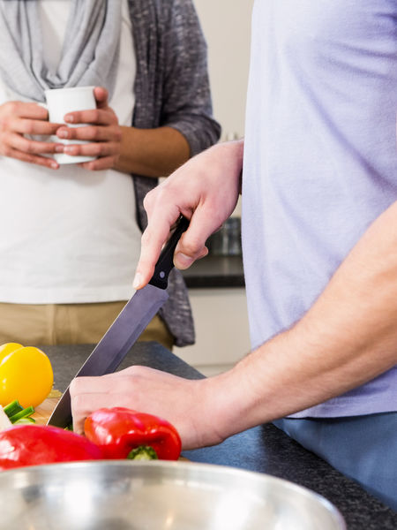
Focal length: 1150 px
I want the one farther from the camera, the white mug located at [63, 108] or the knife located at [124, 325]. the white mug
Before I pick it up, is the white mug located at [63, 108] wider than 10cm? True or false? false
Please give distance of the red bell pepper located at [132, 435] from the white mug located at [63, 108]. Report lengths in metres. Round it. 0.73m
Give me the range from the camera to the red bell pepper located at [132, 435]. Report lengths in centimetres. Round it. 101cm
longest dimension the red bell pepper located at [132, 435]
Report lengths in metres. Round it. 0.09m
